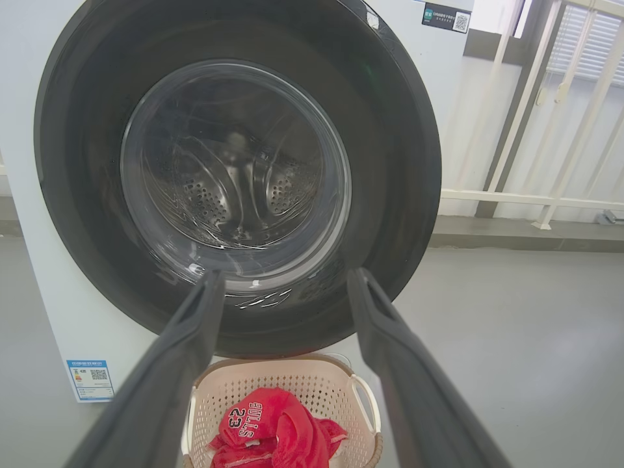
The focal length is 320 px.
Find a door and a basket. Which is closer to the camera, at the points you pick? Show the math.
Door: pixel (78, 163), depth ≈ 38.2 cm
Basket: pixel (292, 383), depth ≈ 60.4 cm
Compare the depths: 38.2 < 60.4
Closer to the camera: door
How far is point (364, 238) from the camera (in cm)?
44.5
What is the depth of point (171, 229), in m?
0.50
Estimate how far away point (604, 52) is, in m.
1.34
